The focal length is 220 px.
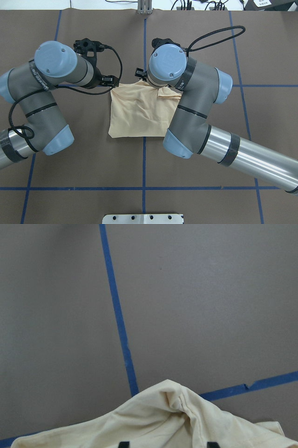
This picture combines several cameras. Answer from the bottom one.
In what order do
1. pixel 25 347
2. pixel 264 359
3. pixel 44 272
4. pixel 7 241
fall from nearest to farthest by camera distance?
pixel 264 359 < pixel 25 347 < pixel 44 272 < pixel 7 241

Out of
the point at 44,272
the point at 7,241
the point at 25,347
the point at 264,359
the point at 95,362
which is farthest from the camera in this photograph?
the point at 7,241

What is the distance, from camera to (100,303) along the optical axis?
0.310m

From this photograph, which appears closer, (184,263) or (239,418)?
(239,418)

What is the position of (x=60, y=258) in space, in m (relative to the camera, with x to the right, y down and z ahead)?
(-0.144, -0.124, 0.349)

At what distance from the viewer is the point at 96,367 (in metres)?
0.279

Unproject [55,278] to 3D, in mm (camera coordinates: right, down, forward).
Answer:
(-147, -89, 338)

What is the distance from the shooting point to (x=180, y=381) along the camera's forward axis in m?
0.257

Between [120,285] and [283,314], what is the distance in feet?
0.713

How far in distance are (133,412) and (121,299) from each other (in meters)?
0.154

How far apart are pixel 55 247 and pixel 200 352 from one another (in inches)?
11.50

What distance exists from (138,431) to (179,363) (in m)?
0.090

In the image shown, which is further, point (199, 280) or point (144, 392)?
point (199, 280)

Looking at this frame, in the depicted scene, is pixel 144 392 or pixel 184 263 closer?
pixel 144 392

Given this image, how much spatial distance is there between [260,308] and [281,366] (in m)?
0.075

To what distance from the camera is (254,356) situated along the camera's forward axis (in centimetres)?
25.2

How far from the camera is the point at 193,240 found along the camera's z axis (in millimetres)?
320

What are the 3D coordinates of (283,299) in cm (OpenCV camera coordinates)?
(16.8, -4.4, 26.9)

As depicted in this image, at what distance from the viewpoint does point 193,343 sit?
0.269m

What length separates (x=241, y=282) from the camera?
286 mm

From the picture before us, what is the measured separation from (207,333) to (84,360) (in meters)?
0.163

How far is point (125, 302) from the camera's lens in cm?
30.4

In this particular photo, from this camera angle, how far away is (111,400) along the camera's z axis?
26.2 cm
